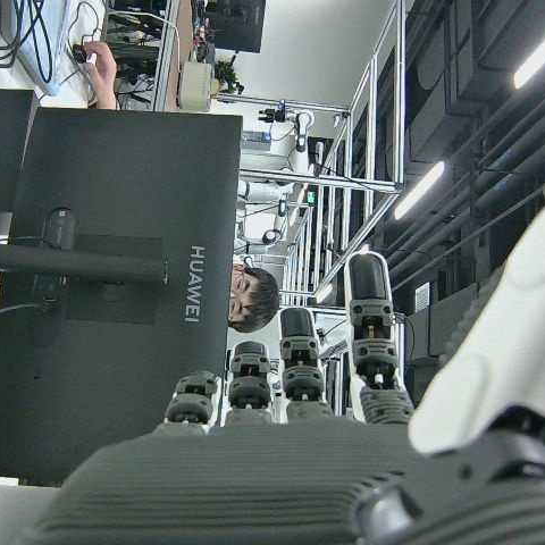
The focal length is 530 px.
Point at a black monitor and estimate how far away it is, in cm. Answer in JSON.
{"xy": [84, 369], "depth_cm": 69.3}
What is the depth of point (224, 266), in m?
0.73
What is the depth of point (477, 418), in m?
0.10
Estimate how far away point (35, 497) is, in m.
0.82
